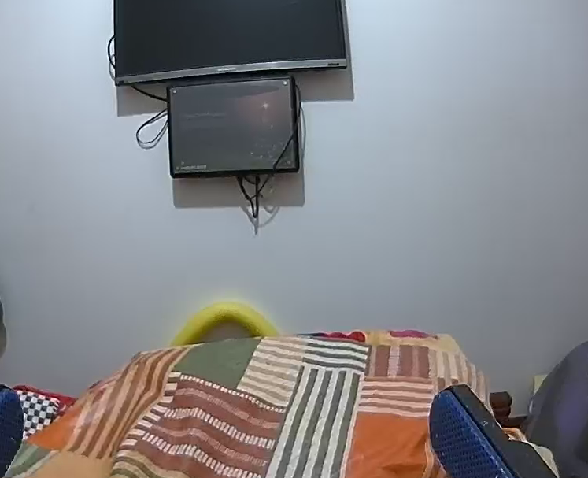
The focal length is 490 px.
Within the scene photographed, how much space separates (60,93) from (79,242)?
20.61 inches

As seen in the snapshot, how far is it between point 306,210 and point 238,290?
1.099 ft

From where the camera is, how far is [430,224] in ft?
4.940

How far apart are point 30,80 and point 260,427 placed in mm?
1451

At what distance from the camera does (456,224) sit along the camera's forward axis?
1.504 metres

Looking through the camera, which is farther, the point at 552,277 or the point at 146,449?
the point at 552,277

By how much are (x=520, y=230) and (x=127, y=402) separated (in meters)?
1.329

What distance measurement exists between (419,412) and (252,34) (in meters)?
1.157

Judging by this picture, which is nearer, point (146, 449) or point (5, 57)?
point (146, 449)

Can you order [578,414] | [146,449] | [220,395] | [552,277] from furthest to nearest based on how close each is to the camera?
1. [552,277]
2. [578,414]
3. [220,395]
4. [146,449]

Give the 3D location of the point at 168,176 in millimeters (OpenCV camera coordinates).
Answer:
(-394, -202, 1503)

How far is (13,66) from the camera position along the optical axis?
1.463 metres

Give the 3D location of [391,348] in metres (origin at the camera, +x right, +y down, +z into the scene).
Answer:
(0.179, 0.194, 0.853)

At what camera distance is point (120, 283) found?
5.074 feet

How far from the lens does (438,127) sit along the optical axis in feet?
4.826

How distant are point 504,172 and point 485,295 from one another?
403 millimetres

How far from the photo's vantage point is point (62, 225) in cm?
152.6

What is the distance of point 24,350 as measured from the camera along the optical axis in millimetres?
1583

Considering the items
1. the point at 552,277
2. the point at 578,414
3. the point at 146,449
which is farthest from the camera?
the point at 552,277

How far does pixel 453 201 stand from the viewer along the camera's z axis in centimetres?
149.7

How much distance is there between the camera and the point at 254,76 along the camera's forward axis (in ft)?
4.609

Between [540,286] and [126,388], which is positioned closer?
[126,388]

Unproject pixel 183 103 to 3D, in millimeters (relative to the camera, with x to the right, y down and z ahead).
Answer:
(-323, -409, 1398)
